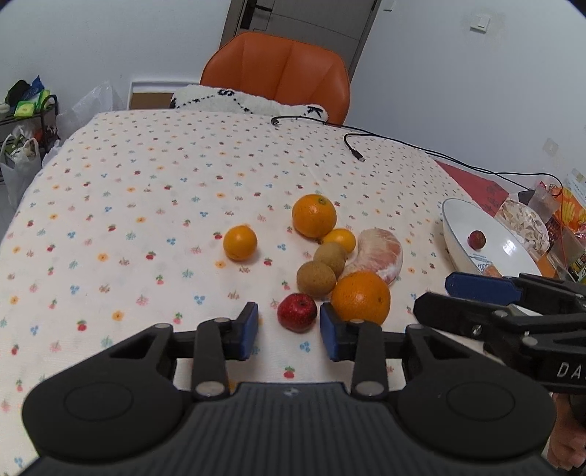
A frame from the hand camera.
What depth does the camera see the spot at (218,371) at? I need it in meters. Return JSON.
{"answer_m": 0.068}
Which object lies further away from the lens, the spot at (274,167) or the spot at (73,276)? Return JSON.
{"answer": "spot at (274,167)"}
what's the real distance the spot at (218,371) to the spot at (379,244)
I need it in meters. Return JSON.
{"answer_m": 0.199}
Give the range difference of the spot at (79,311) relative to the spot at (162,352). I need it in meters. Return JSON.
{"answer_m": 0.055}
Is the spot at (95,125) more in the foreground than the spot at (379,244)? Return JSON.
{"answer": false}
